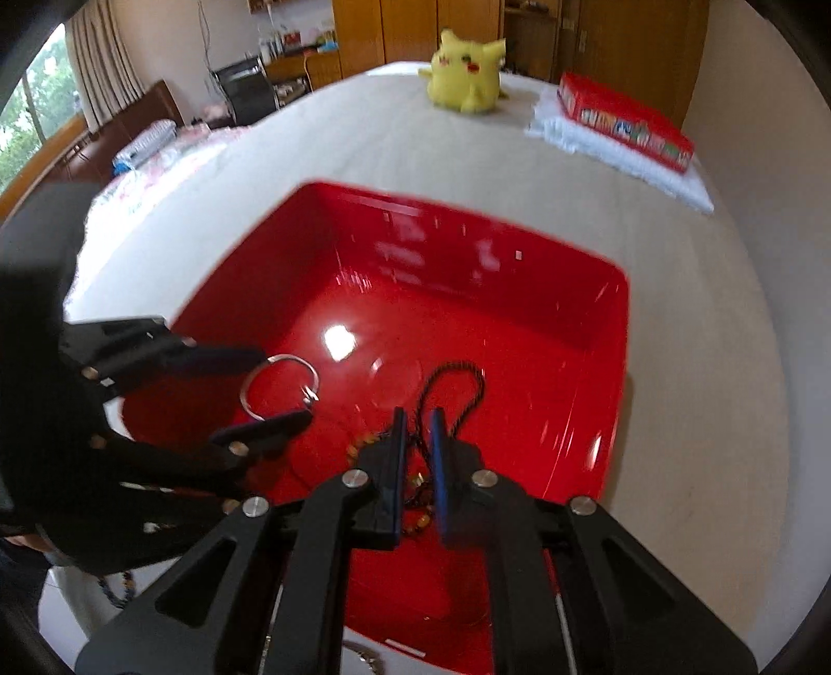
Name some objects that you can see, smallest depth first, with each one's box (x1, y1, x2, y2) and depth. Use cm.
1. red plastic tray: [123, 183, 628, 675], 24.8 cm
2. red box: [559, 73, 694, 173], 35.0 cm
3. white towel: [526, 86, 714, 214], 39.1 cm

